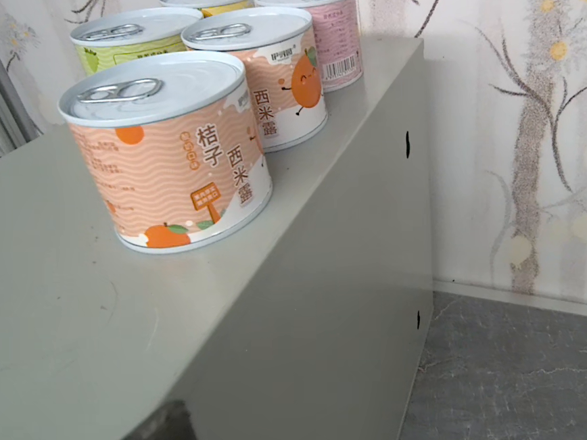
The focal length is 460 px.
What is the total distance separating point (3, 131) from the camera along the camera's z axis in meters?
0.879

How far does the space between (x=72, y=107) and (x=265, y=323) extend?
0.118m

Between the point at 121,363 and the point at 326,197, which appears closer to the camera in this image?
the point at 121,363

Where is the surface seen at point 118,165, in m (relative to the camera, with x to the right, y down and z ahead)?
(-0.066, -0.022, 0.208)

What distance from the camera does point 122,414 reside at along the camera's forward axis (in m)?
0.171

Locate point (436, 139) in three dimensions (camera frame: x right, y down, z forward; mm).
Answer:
(185, -97, 560)

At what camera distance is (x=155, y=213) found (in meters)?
0.218

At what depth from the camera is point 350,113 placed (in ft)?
1.019

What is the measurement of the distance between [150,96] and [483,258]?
1.748 feet

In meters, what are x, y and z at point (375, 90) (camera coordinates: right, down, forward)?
(0.062, -0.092, 0.333)

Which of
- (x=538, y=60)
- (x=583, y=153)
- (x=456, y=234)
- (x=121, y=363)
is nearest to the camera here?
(x=121, y=363)

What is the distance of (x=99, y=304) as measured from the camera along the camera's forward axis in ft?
0.705

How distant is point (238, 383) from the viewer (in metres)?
0.206

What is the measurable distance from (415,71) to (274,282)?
26.3 centimetres

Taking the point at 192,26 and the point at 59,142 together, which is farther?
the point at 59,142

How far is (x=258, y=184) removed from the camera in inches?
9.30

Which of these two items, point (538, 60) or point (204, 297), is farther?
point (538, 60)

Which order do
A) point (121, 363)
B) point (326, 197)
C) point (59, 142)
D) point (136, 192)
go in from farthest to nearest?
1. point (59, 142)
2. point (326, 197)
3. point (136, 192)
4. point (121, 363)

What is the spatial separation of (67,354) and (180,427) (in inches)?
4.02

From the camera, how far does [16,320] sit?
0.716ft

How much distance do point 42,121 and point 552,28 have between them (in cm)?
81.6

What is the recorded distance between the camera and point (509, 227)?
1.890 feet

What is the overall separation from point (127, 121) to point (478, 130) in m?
0.445
